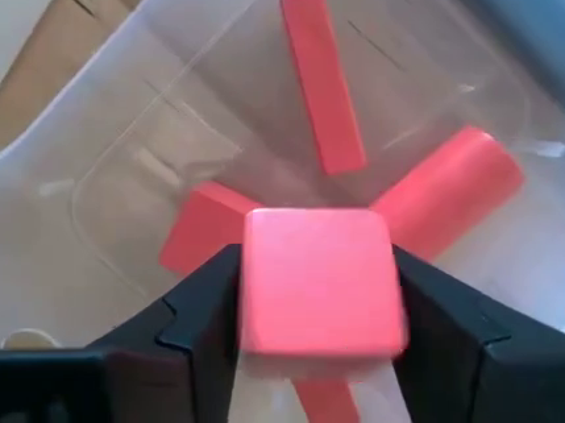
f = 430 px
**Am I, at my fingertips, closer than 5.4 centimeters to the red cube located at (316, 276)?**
Yes.

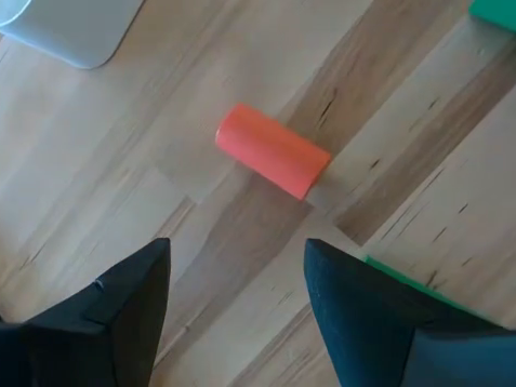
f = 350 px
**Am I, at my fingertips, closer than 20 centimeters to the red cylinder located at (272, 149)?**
Yes.

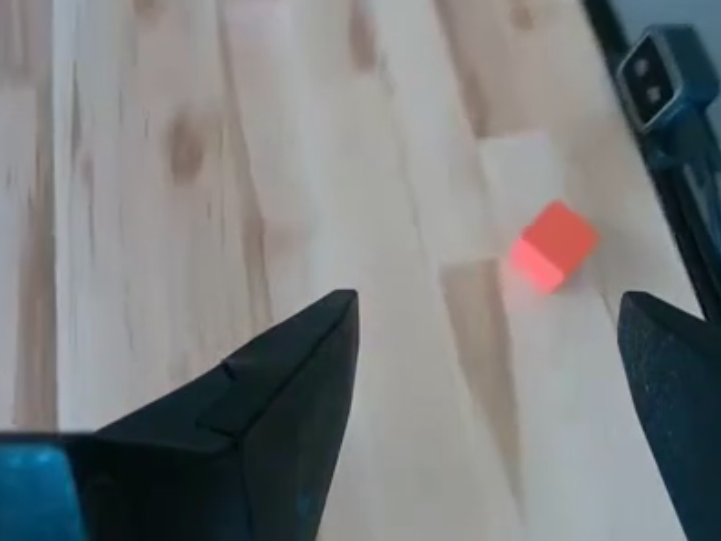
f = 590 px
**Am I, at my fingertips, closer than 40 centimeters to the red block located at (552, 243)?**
Yes.

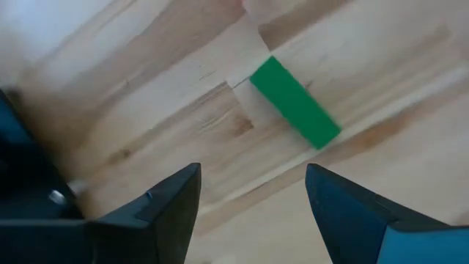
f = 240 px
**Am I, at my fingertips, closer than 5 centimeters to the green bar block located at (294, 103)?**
No.

